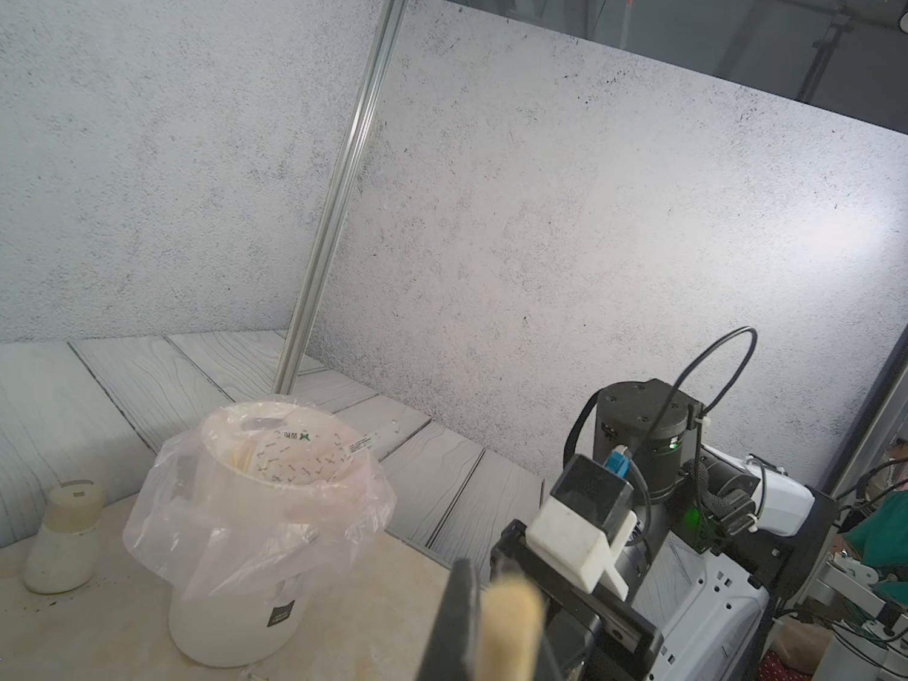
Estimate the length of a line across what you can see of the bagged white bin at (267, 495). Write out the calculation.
Actual span ~ 21.2 cm
Edge pixels: (162, 448), (322, 586)
Span in the image = sqrt((322 - 162)**2 + (586 - 448)**2) = 211 px
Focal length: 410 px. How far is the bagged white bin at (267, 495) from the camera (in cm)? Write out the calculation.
Distance from the camera = focal length * actual span / span in the image = 410 * 21.2 / 211 = 41.2 cm
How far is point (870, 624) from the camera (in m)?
0.619
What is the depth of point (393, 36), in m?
0.775
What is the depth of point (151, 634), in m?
0.472
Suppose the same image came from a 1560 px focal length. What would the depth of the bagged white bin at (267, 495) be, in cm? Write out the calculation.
Distance from the camera = focal length * actual span / span in the image = 1560 * 21.2 / 211 = 156.7 cm
